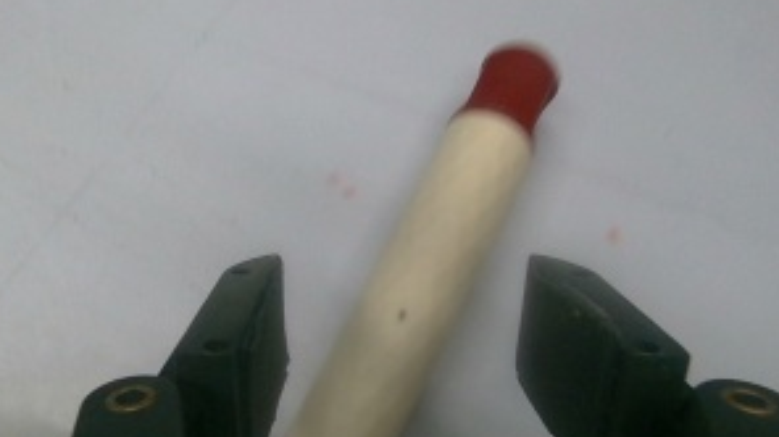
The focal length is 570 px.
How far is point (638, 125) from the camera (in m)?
0.17
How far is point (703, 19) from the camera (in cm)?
18.5
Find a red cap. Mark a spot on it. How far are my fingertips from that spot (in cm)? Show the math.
Where the fingertips would meet: pixel (402, 317), depth ~ 11.2 cm
Red cap: pixel (511, 88), depth ~ 14.5 cm
Forward = object depth - fingertip depth = 14.5 - 11.2 = 3.3 cm
Right of the fingertips ~ 3.1 cm
Down from the fingertips ~ -5.6 cm
Distance = sqrt(forward**2 + right**2 + down**2) = sqrt(3.3**2 + 3.1**2 + (-5.6)**2) = 7.2 cm
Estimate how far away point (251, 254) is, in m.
0.15
